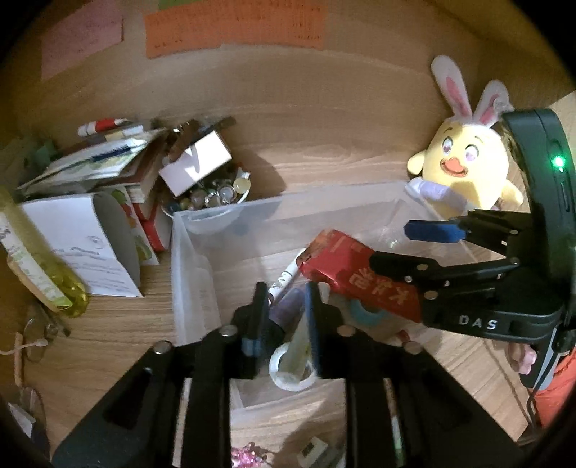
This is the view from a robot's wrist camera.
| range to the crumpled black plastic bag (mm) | can't see any crumpled black plastic bag |
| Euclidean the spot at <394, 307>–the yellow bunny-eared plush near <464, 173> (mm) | 227 |
